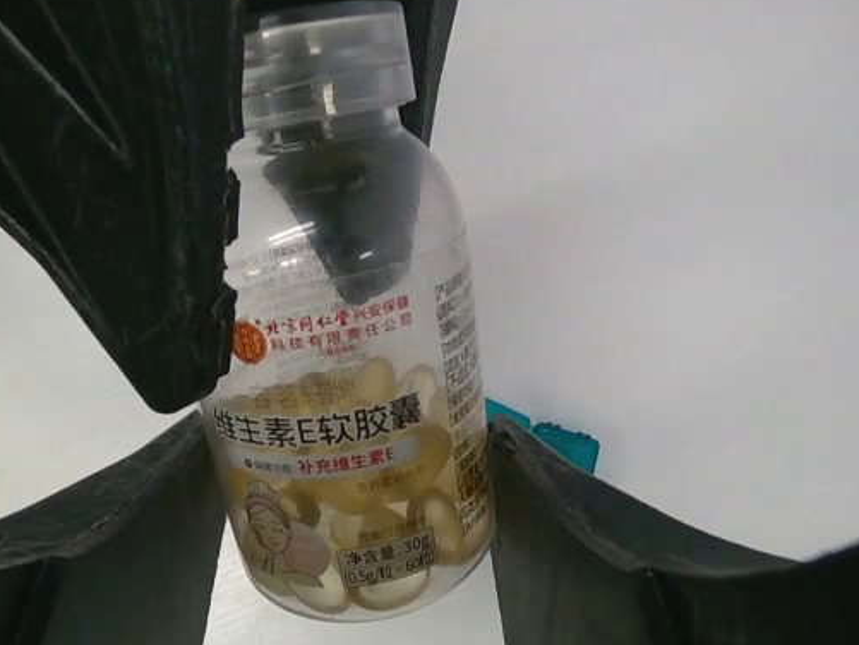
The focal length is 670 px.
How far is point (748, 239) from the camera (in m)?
0.44
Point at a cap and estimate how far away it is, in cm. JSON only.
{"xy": [321, 62], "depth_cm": 9.4}
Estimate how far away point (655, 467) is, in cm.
39.8
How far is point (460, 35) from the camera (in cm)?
48.2
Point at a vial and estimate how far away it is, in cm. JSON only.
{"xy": [348, 417], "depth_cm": 9.8}
